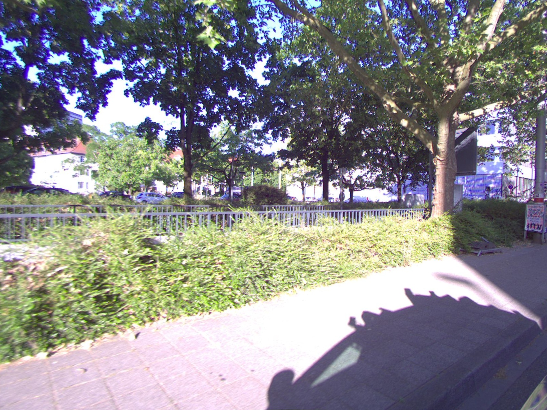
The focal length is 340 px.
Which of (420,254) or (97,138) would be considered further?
(97,138)

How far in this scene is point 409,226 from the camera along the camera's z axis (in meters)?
7.43

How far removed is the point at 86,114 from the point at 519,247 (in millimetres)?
17728

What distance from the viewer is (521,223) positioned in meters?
11.1

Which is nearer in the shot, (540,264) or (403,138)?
(540,264)

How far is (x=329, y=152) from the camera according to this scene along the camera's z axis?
20950 millimetres

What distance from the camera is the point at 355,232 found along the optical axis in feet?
20.4

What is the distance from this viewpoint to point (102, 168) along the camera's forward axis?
68392mm

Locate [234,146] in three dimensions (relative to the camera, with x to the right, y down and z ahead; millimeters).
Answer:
(-3068, -4494, 26986)

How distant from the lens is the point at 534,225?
10802 mm

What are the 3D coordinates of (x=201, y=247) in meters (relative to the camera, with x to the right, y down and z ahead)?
(-1.01, 0.58, 4.83)

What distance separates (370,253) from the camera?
22.2 ft

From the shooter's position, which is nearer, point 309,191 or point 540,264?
point 540,264

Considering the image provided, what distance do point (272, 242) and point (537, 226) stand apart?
10.4 m

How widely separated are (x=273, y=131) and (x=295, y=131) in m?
5.66

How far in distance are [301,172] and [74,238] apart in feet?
137

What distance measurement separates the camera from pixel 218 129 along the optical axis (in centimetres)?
2885

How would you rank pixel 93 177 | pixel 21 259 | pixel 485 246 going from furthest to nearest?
pixel 93 177
pixel 485 246
pixel 21 259

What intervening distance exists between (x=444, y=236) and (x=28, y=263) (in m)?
7.68

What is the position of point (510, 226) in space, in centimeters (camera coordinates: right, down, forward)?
(790, 69, 1094)

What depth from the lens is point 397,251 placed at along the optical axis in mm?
6499

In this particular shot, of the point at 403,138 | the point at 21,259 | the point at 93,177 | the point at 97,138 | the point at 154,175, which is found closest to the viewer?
the point at 21,259

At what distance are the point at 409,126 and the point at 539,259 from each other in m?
4.59
